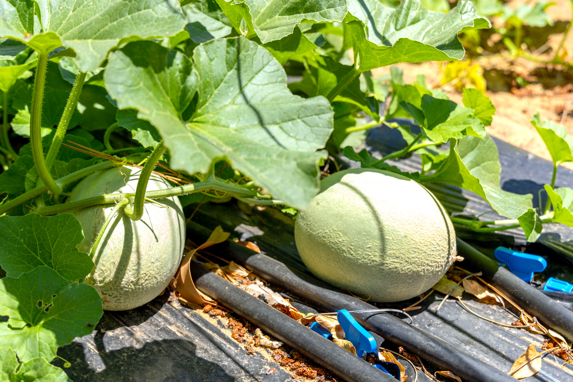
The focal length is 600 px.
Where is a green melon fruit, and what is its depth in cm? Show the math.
Pixel: (376, 235)
Endpoints: (298, 217), (455, 253)
Size in pixels = √((455 − 298)² + (253 − 217)²) = 161 px
Real size ≈ 17.3 cm
Depth = focal length × real size / size in pixels = 600 × 17.3 / 161 = 64.5 cm
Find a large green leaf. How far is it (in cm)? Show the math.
Pixel: (225, 113)
Endpoints: (110, 56), (320, 157)
Size in pixels = √((320 − 110)² + (157 − 56)²) = 233 px
Real size ≈ 19.2 cm
Depth = focal length × real size / size in pixels = 600 × 19.2 / 233 = 49.4 cm
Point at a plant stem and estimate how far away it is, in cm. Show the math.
Pixel: (152, 196)
Endpoints: (33, 211), (255, 191)
Size in pixels = √((255 − 33)² + (211 − 191)²) = 223 px
Real size ≈ 22.0 cm
Depth = focal length × real size / size in pixels = 600 × 22.0 / 223 = 59.2 cm
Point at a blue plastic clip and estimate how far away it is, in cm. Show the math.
Pixel: (521, 263)
Endpoints: (493, 252), (544, 269)
Size in pixels = √((544 − 493)² + (269 − 252)²) = 54 px
Real size ≈ 6.6 cm
Depth = focal length × real size / size in pixels = 600 × 6.6 / 54 = 73.3 cm
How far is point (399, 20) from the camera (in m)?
0.739
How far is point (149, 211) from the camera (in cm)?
60.5
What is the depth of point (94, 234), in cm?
59.0
